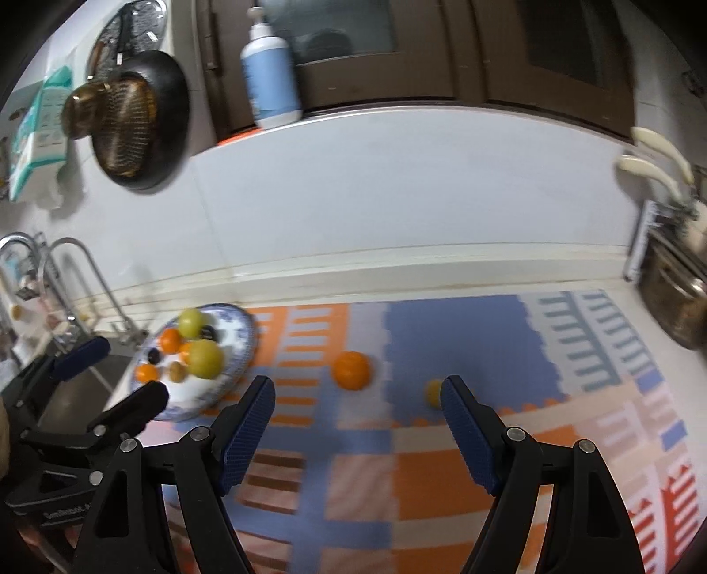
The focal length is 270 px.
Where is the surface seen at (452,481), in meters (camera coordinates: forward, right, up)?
(0.178, 0.077, -0.145)

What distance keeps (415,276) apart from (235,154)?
0.970ft

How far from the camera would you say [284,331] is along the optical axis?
35.2 cm

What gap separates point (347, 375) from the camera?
0.253 meters

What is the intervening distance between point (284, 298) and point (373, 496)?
31.0cm

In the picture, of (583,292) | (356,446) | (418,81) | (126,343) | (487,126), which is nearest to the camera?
(356,446)

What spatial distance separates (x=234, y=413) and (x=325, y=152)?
30.0 centimetres

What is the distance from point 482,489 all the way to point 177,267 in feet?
1.723

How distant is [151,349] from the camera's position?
1.056ft

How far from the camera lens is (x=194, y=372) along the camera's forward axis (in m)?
0.275

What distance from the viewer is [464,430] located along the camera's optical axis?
0.275 ft

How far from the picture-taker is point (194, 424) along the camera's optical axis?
243 mm

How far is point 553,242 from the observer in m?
0.333

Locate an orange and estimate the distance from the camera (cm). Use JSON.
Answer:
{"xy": [351, 370], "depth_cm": 25.3}

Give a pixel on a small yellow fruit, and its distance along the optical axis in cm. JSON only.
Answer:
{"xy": [433, 392], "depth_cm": 23.2}

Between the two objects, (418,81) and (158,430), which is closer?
(158,430)

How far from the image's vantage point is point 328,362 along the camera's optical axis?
0.302 m

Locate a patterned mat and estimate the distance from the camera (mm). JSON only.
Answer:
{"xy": [442, 442], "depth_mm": 209}

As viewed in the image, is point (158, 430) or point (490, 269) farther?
point (490, 269)

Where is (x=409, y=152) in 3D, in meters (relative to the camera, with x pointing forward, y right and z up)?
(0.282, 0.061, 0.179)
